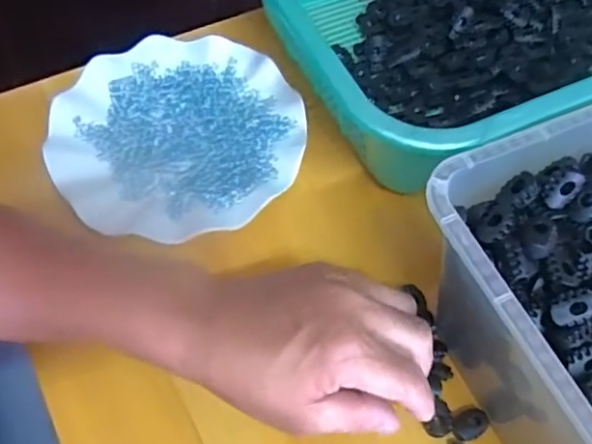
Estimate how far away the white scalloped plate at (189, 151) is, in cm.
45.4
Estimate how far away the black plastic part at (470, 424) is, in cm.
37.2
